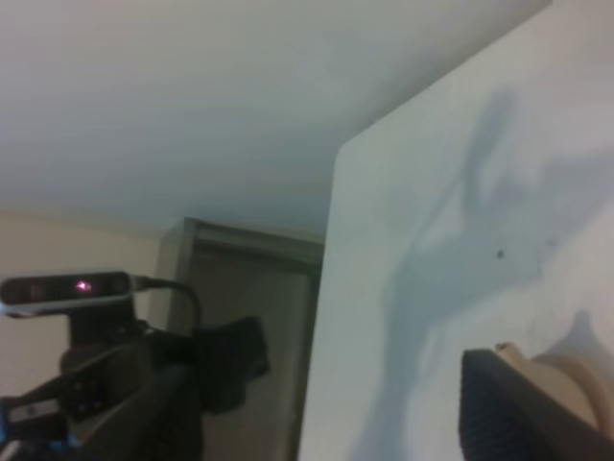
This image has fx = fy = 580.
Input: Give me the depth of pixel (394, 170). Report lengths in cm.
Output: About 69.6 centimeters.
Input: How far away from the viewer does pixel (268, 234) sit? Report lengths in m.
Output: Close to 1.464 meters.
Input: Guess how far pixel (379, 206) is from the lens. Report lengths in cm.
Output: Maybe 71.5 centimeters.
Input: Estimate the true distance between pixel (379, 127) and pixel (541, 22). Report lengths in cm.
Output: Looks like 27.9 centimeters.
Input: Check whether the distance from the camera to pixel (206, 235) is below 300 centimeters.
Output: yes
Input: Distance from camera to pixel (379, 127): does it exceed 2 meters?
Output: no
